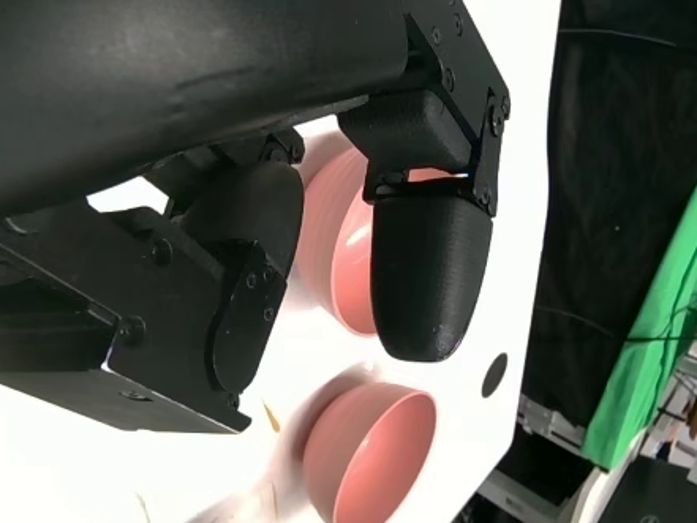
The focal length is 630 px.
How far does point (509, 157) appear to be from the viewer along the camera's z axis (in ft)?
1.865

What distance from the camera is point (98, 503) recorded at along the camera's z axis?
342 mm

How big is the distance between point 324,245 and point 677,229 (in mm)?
752

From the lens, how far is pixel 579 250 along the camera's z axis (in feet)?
3.283

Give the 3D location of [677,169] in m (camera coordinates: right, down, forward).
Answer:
(0.474, -0.133, 0.853)

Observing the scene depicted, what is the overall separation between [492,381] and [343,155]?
0.487 m

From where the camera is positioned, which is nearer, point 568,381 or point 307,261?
point 307,261

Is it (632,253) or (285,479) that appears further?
(632,253)

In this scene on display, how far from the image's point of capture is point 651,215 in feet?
2.958

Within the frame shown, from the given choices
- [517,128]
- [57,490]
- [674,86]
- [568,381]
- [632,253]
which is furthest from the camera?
[568,381]

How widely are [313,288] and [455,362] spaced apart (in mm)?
332

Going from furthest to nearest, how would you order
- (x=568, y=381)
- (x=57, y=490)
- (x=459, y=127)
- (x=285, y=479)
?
(x=568, y=381) → (x=285, y=479) → (x=57, y=490) → (x=459, y=127)

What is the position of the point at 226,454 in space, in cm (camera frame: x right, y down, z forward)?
(-7.5, 12.1, 40.7)

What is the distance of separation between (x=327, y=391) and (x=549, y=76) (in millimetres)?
353

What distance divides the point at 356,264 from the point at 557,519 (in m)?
1.205

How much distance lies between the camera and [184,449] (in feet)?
1.233

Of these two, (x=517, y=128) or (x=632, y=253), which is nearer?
(x=517, y=128)

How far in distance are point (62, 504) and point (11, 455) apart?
4.7cm

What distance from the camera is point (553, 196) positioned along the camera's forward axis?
3.242ft

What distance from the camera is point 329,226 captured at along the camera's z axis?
12.59 inches

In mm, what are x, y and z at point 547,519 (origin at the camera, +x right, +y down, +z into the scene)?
(446, 578, 1377)

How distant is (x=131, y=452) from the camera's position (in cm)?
34.6

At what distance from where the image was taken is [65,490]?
1.059ft
